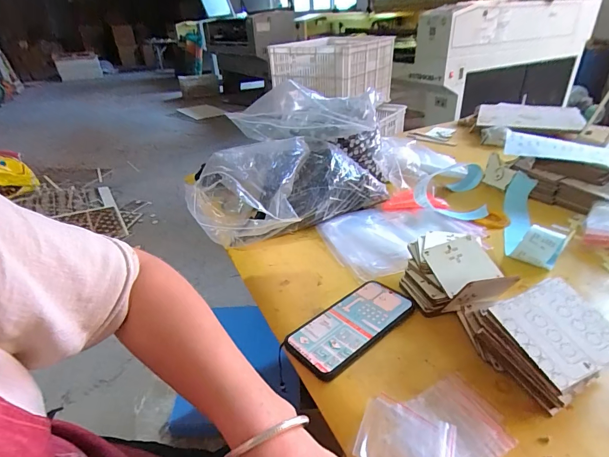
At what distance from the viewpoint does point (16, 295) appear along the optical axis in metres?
0.23

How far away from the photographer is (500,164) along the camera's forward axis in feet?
2.56

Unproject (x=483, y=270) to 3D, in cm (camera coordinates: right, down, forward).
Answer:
(23.3, 5.5, 47.2)

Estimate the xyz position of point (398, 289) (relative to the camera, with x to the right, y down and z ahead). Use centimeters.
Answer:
(13.1, 8.5, 50.5)

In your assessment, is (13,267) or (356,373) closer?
(13,267)

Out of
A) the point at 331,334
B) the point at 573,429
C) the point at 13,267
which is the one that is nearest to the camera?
the point at 13,267

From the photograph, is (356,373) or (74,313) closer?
(74,313)

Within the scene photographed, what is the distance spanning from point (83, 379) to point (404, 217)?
121.7 centimetres

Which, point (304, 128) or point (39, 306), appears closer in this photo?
point (39, 306)

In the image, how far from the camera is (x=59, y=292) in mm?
273

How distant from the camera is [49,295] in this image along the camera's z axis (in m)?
0.27

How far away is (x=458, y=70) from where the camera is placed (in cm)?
227.2

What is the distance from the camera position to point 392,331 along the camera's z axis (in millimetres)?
442

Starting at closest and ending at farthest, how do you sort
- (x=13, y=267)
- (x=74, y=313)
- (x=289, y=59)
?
(x=13, y=267)
(x=74, y=313)
(x=289, y=59)

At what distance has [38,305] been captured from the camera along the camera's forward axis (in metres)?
0.25

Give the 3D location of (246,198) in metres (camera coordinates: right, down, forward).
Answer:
(-0.088, -0.045, 0.549)

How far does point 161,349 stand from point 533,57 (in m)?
2.60

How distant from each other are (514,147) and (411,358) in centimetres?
57.2

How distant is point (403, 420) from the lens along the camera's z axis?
0.34 m

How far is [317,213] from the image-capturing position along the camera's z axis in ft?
2.13

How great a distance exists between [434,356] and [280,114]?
507 mm

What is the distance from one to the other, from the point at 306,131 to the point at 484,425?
540 mm

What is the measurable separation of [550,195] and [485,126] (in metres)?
0.46
